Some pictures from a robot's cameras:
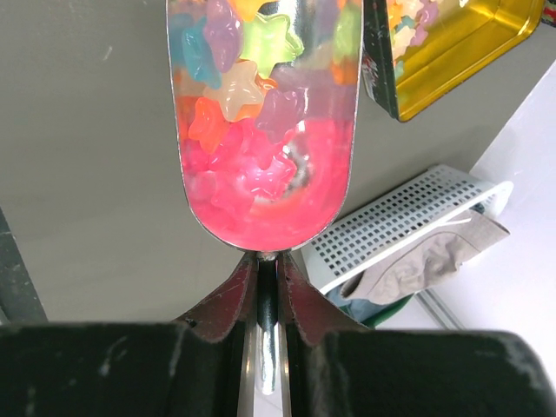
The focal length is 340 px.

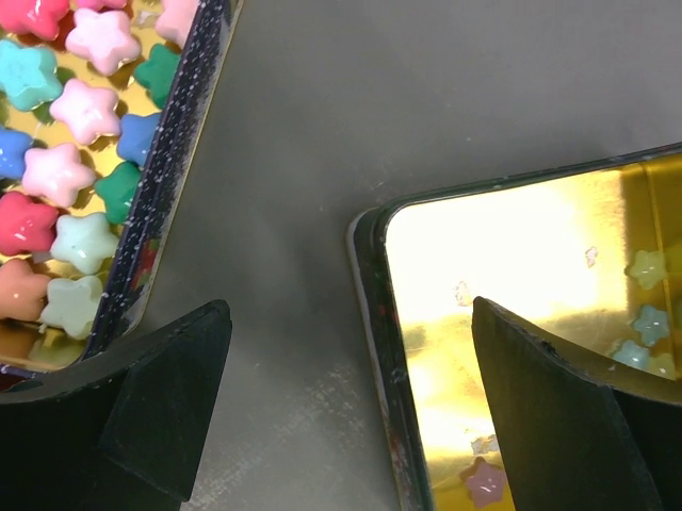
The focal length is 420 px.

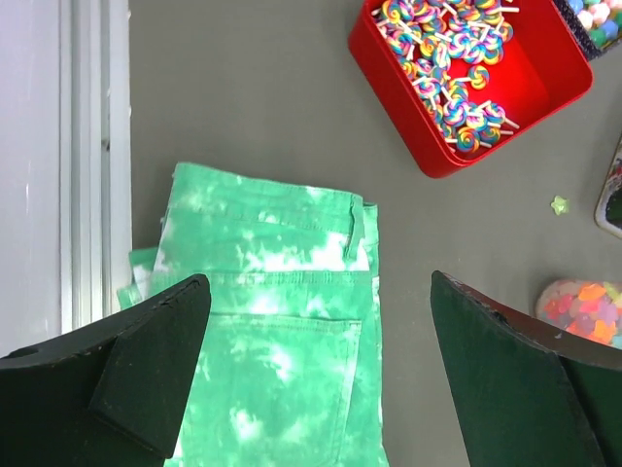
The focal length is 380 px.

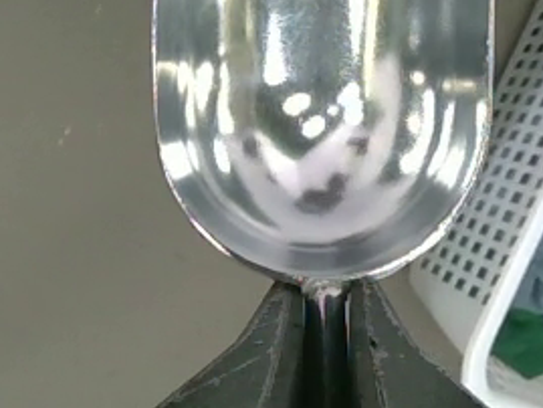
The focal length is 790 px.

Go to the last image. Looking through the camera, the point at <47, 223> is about 35.8 cm away.
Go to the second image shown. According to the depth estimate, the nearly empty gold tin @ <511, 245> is 20.8 cm from the camera.
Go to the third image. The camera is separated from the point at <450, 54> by 40.3 cm.
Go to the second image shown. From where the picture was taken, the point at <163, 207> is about 15.2 cm away.
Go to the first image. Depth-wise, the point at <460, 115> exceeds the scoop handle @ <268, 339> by 37.9 cm.
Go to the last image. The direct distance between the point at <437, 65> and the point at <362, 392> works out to 4.7 cm.
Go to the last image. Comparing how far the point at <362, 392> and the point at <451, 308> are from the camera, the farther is the point at <451, 308>.
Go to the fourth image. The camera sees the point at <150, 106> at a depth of 36.5 cm.
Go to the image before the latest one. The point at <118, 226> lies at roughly 35.4 cm from the camera.
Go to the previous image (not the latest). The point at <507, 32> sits 42.0 cm from the camera.
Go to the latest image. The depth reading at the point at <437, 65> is 11.0 cm.
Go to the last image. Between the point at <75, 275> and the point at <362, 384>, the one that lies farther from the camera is the point at <75, 275>.
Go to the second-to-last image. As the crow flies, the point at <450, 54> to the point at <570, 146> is 17.8 cm.
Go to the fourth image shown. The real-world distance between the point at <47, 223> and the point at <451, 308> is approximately 20.4 cm.
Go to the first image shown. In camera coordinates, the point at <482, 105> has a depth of 50.5 cm.
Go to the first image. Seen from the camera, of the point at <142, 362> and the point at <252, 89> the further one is the point at <252, 89>.
